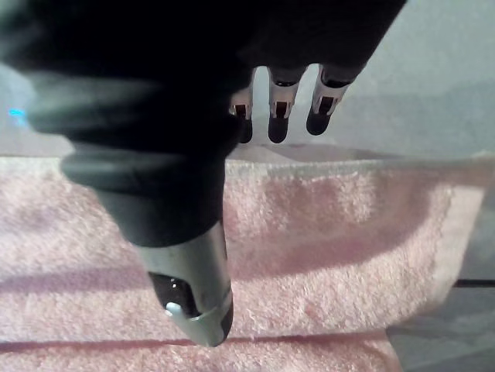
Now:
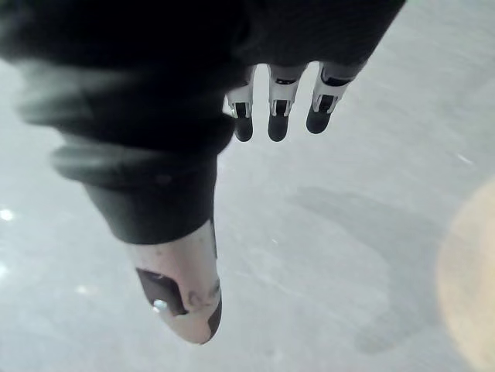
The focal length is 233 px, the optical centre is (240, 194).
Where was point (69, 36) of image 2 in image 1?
on the gripper
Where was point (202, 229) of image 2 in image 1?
on the gripper
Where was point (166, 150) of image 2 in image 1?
on the gripper
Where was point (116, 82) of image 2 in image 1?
on the gripper
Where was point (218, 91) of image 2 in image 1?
on the gripper
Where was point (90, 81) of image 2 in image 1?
on the gripper
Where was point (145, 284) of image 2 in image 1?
on the gripper
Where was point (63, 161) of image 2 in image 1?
on the gripper
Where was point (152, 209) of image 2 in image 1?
on the gripper
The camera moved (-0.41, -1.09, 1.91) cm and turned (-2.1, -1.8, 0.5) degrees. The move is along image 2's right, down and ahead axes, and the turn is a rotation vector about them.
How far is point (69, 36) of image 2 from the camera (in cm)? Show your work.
In image 1: it moves with the camera, so can't triangulate
Estimated depth ≈ 3.3 cm
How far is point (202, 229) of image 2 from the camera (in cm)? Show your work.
In image 1: it moves with the camera, so can't triangulate
Estimated depth ≈ 7.2 cm
